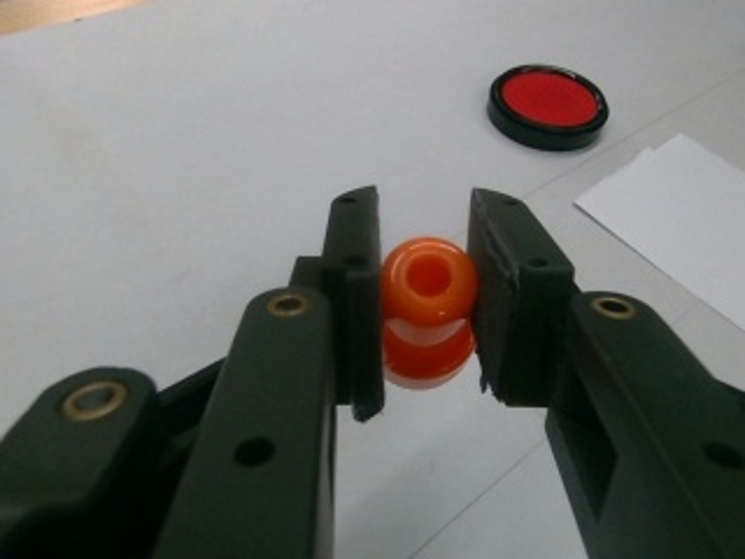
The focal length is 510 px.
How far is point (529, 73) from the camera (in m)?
0.307
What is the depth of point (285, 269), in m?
0.219
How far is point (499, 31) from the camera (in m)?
0.359
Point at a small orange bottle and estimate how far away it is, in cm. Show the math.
Pixel: (427, 269)
Edges: (429, 238), (429, 387)
Apparent size = 387 − 238 = 149 px
Actual size ≈ 3.3 cm
Distance from the camera = focal length × actual size / apparent size = 510 × 3.3 / 149 = 11.3 cm
